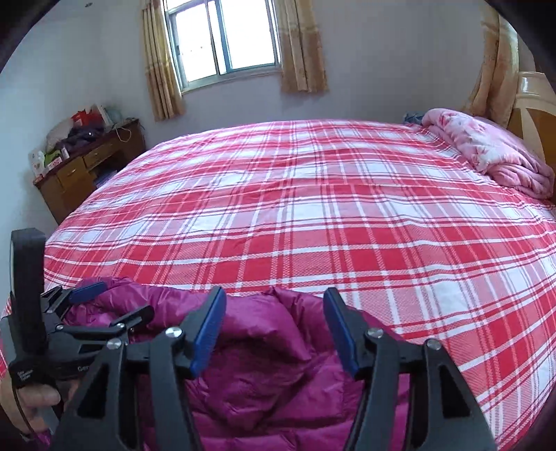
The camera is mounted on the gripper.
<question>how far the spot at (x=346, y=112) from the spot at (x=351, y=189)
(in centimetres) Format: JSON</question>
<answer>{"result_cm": 149.9}</answer>
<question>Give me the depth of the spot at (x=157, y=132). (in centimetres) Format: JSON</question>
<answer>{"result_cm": 176.1}</answer>
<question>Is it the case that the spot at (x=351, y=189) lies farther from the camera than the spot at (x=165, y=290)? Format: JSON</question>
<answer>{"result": true}</answer>
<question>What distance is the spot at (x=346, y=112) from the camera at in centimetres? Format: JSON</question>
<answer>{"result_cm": 143.3}</answer>
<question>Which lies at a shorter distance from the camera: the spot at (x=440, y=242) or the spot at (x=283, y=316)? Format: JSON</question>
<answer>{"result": "spot at (x=283, y=316)"}</answer>
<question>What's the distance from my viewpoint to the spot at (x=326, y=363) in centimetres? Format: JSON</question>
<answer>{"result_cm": 12.9}</answer>
